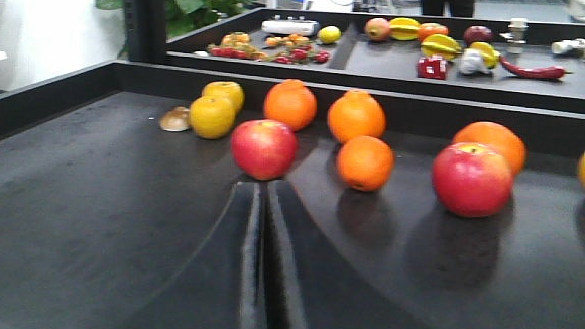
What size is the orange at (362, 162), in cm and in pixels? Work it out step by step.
Actual span ≈ 7.7 cm
Endpoints: (338, 153), (391, 173)
Span in pixels = √((391 - 338)² + (173 - 153)²) = 57 px
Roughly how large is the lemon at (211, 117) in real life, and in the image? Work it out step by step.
Actual span ≈ 8.2 cm
Endpoints: (189, 117), (234, 117)
Span in pixels = 234 - 189 = 45 px
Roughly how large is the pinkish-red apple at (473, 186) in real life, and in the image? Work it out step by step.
Actual span ≈ 9.6 cm
Endpoints: (473, 142), (473, 216)
Span in pixels = 216 - 142 = 74 px
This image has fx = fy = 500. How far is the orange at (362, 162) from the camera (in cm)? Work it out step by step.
Depth = focal length × actual span / span in pixels = 500 × 7.7 / 57 = 67.5 cm
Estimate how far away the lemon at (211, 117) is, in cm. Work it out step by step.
Depth = focal length × actual span / span in pixels = 500 × 8.2 / 45 = 91.1 cm
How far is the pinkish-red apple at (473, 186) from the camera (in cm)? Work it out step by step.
Depth = focal length × actual span / span in pixels = 500 × 9.6 / 74 = 64.9 cm
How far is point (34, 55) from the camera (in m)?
2.76
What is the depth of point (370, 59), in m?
1.42
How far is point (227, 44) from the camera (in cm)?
152.6
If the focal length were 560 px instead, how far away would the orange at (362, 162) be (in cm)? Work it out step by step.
Depth = focal length × actual span / span in pixels = 560 × 7.7 / 57 = 75.6 cm
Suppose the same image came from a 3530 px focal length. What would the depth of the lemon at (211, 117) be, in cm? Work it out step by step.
Depth = focal length × actual span / span in pixels = 3530 × 8.2 / 45 = 643.2 cm
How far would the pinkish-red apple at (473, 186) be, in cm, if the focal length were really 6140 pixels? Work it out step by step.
Depth = focal length × actual span / span in pixels = 6140 × 9.6 / 74 = 796.5 cm
